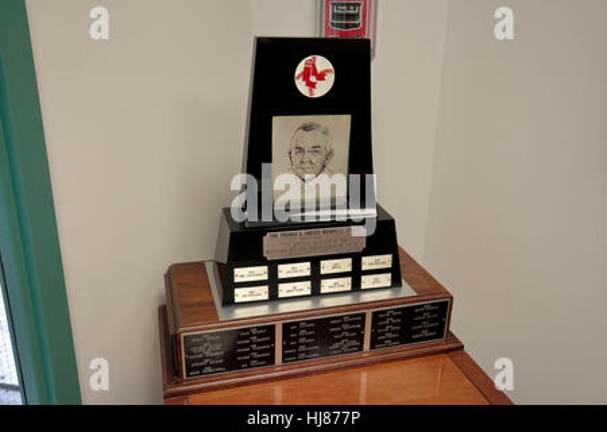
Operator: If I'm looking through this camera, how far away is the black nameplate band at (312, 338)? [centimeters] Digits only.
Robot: 126.1
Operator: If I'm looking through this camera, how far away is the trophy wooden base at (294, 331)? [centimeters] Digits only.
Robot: 124.8
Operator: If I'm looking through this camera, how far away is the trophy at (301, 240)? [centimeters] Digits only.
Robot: 125.8
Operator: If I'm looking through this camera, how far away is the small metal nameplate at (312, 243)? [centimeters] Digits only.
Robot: 126.4
